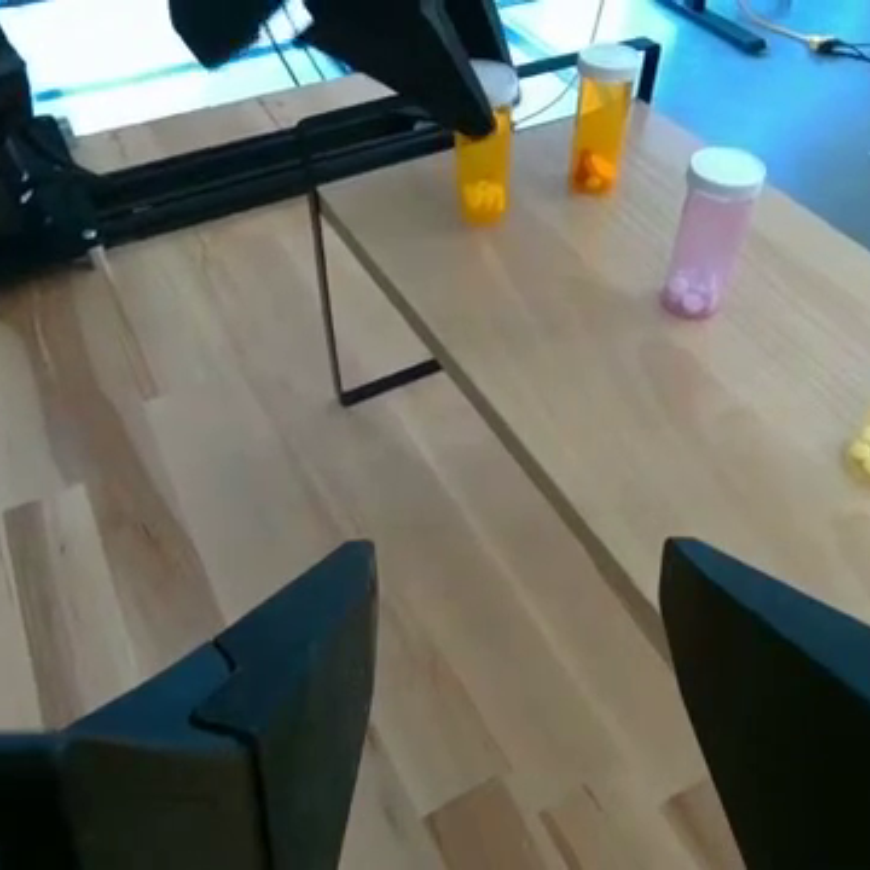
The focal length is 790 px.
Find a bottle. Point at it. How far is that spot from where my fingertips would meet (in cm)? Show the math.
Where the fingertips would meet: at (534, 568), depth ≈ 10.9 cm
Bottle: at (723, 167), depth ≈ 27.4 cm
Ahead = object depth - fingertip depth = 27.4 - 10.9 = 16.5 cm
Right of the fingertips ≈ 8.2 cm
Down from the fingertips ≈ -11.2 cm
Distance = √(ahead² + right² + down²) = √(16.5² + 8.2² + (-11.2)²) = 21.6 cm
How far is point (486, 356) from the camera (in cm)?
29.7
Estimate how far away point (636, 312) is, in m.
0.313
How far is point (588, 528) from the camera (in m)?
0.247
